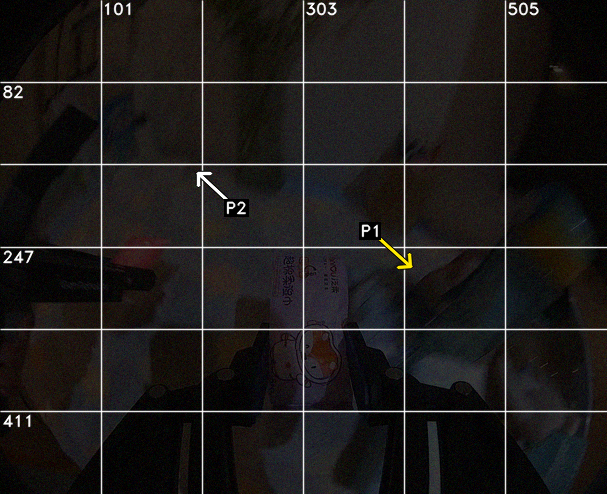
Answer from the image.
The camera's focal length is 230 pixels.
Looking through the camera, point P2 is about four hundred twenty-eight millimetres away.
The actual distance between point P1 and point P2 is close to four hundred forty-two millimetres.
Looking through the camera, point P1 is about three hundred twenty-six millimetres away.
